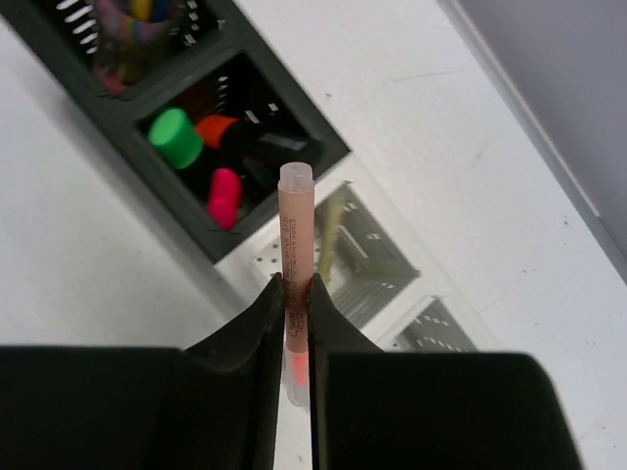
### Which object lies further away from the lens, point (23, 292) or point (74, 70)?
point (23, 292)

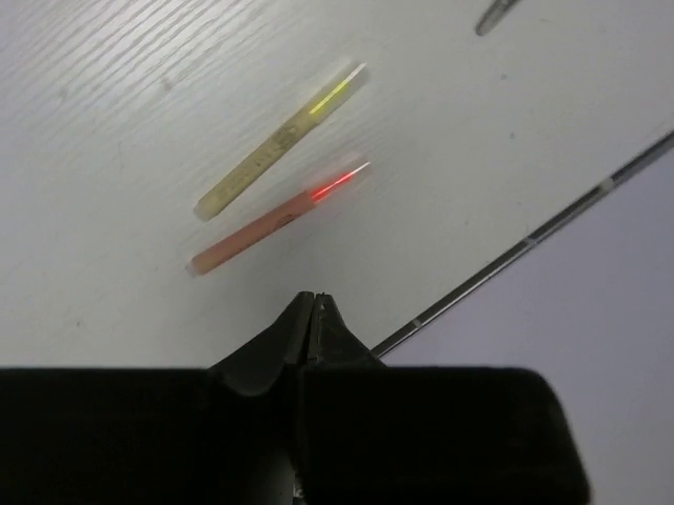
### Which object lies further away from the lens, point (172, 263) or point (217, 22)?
point (172, 263)

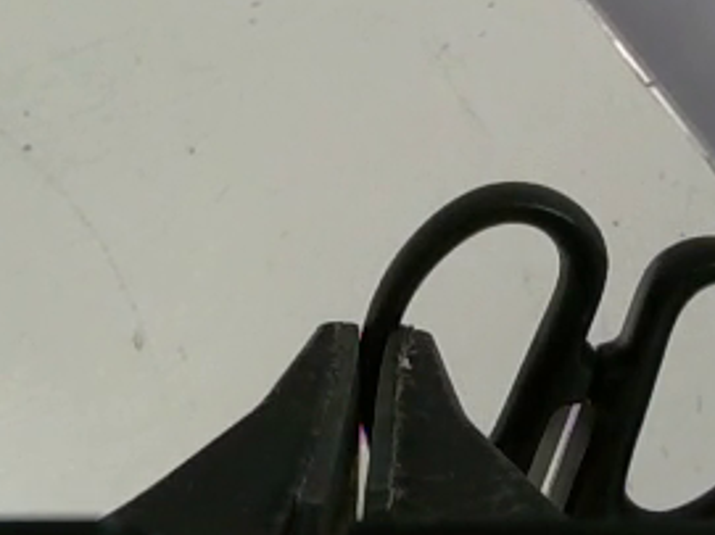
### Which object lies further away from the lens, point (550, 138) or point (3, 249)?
point (550, 138)

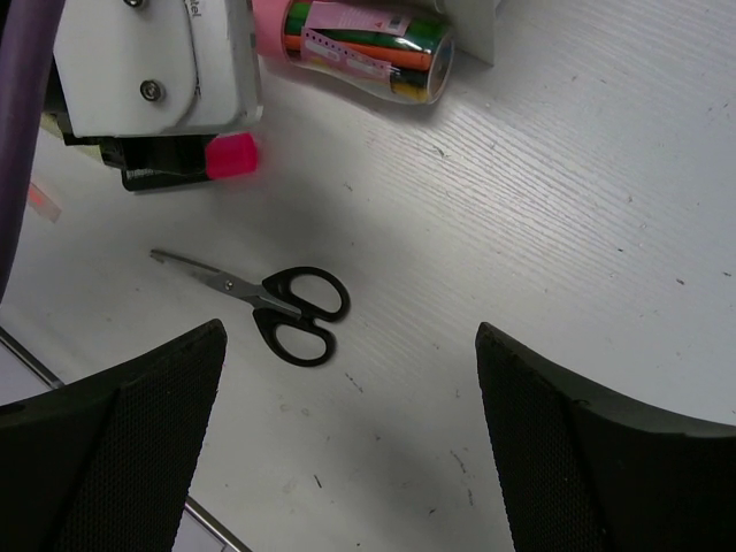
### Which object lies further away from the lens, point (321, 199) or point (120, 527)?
point (321, 199)

